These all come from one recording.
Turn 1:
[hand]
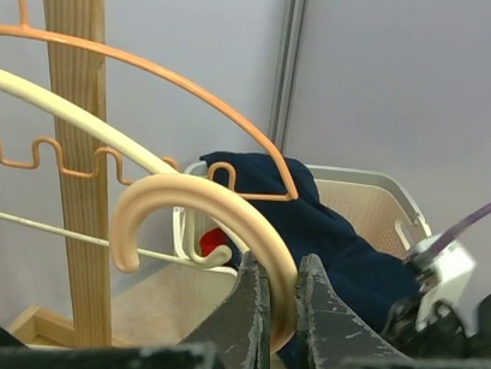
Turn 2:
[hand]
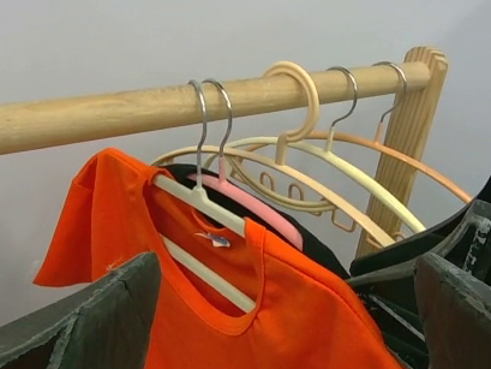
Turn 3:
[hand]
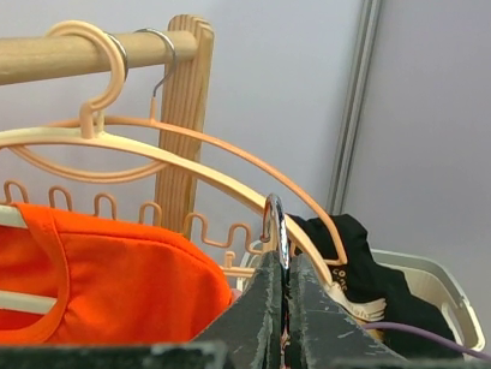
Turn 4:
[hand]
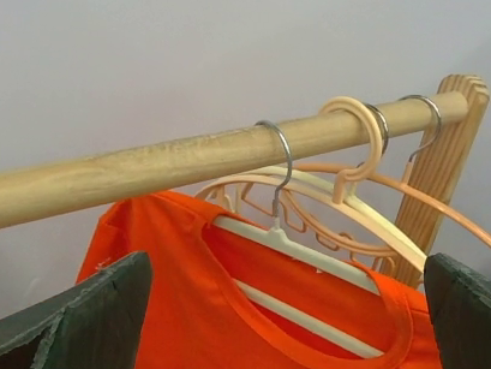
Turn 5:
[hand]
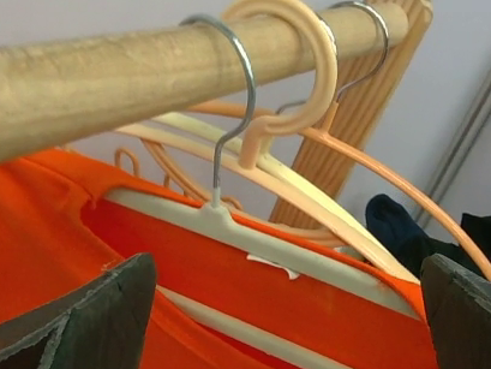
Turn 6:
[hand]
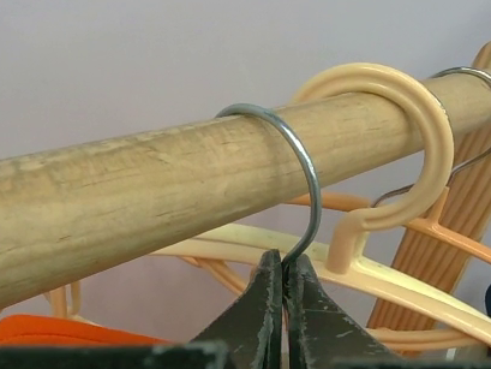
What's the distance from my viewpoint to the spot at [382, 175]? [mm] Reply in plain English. Around 501 millimeters.
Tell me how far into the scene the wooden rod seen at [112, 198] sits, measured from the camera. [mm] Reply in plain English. About 97 millimeters from the camera.
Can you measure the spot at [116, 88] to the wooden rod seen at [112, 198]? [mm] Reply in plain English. Estimated: 283 millimeters.
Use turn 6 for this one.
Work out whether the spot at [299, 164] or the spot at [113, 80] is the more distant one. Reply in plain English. The spot at [113, 80].
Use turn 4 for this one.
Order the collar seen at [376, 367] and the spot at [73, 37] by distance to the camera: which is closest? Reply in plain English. The collar seen at [376, 367] is the nearer one.
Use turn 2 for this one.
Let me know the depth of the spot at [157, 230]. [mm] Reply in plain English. About 415 millimeters from the camera.
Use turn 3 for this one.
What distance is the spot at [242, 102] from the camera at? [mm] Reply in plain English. Depth: 790 millimeters.
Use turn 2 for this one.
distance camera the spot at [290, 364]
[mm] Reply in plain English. Depth: 309 millimeters.
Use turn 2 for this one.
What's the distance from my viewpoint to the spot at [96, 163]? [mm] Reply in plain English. About 452 millimeters from the camera.
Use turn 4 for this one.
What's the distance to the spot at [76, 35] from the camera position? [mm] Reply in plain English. Maybe 498 millimeters.
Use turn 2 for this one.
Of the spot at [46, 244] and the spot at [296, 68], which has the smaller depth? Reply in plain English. The spot at [296, 68] is the nearer one.
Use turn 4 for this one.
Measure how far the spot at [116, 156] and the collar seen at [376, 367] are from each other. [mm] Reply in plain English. 217 millimeters
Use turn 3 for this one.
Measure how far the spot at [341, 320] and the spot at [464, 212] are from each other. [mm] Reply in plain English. I get 815 millimeters.
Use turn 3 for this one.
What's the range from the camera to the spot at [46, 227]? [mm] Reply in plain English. 276 millimeters or so.
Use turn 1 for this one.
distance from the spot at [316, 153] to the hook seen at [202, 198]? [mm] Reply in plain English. The distance is about 835 millimeters.
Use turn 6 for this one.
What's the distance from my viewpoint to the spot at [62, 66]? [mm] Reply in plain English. 341 millimeters from the camera.
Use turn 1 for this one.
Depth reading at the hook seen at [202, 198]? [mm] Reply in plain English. Around 126 millimeters.
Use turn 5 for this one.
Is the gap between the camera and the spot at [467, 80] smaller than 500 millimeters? no
